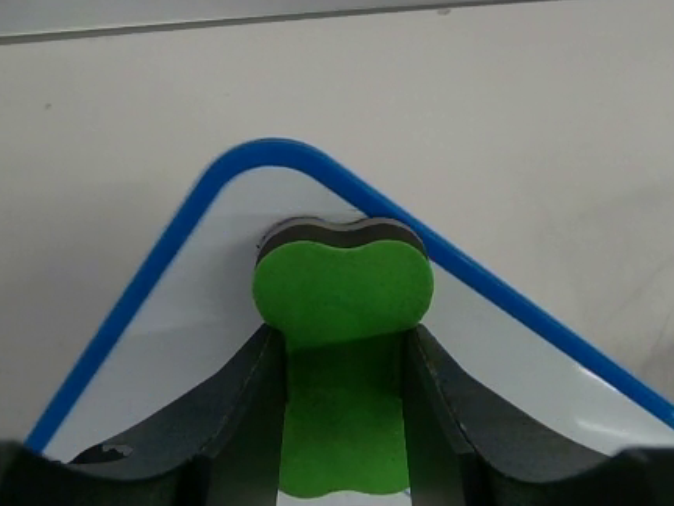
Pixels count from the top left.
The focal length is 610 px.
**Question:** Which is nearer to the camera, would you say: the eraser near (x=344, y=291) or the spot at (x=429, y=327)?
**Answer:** The eraser near (x=344, y=291) is nearer the lens.

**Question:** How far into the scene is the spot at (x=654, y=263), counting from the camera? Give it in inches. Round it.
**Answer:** Maybe 16 inches.

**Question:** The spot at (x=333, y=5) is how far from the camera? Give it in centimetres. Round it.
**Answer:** Around 35 centimetres.

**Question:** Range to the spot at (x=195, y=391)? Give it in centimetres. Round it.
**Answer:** Estimated at 10 centimetres.

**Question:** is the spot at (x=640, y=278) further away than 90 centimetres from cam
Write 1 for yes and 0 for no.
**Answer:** 0

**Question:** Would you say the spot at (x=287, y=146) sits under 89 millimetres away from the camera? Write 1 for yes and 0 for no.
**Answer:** 0

